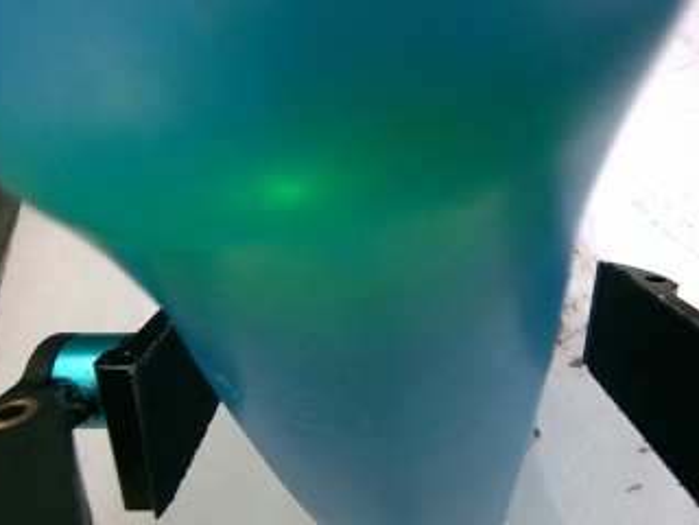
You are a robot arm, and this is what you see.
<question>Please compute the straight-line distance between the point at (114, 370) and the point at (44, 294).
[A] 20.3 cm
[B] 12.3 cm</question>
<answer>[A]</answer>
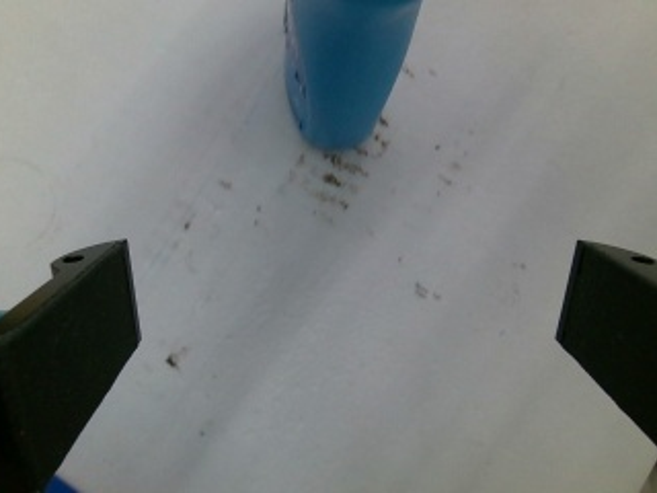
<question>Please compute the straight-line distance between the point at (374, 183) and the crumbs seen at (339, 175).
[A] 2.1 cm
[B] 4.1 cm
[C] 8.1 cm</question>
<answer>[A]</answer>
